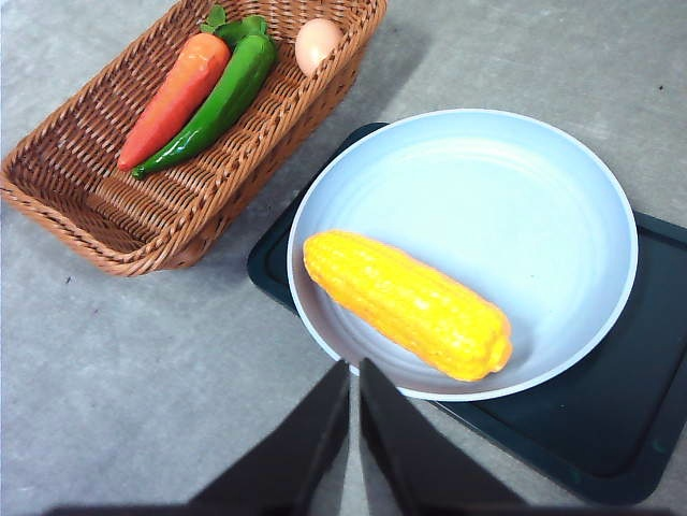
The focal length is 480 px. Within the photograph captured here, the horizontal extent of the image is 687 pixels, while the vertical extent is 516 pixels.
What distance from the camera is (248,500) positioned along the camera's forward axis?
6.6cm

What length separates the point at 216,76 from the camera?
15.45 inches

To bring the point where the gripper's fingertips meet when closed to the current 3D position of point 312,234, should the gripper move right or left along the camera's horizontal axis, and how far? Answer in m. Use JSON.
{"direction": "left", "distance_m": 0.026}

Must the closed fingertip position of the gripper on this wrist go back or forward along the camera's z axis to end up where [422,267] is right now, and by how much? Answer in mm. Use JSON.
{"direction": "forward", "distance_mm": 138}

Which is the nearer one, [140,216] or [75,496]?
[75,496]

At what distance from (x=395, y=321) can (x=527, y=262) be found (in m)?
0.096

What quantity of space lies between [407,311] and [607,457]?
117 mm

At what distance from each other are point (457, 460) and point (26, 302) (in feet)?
1.300

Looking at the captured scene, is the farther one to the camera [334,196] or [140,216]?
[140,216]

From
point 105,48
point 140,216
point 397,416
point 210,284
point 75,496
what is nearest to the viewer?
point 397,416

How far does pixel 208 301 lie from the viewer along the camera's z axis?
1.097ft

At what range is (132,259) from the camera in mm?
282

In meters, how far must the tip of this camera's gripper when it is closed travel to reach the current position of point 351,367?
0.135

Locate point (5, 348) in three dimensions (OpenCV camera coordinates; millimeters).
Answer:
(-250, 67, 351)

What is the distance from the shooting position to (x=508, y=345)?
0.238 m

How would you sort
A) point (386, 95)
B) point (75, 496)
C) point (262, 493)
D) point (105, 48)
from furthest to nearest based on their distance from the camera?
point (105, 48) > point (386, 95) > point (75, 496) > point (262, 493)

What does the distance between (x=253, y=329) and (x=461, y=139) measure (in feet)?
0.627

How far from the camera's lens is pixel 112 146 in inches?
16.25

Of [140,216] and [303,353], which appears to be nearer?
[303,353]

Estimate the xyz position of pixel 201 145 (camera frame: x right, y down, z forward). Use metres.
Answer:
(-0.119, -0.088, 0.384)

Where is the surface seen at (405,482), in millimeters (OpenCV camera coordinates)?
(8, 32, 69)

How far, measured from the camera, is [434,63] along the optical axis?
412mm

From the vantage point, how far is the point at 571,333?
0.836 ft

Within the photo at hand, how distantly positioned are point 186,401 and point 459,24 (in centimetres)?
37.9

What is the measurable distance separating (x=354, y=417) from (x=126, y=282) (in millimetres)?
203

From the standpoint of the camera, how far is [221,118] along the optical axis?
38.5 cm

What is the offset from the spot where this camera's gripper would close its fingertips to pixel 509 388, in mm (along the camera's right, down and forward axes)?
(75, 34, 112)
